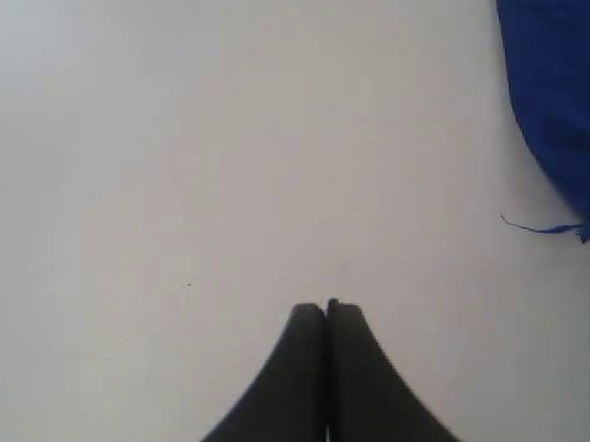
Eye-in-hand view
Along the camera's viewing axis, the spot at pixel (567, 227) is 299 mm out.
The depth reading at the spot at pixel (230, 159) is 310 mm.
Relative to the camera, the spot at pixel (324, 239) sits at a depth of 299 mm.
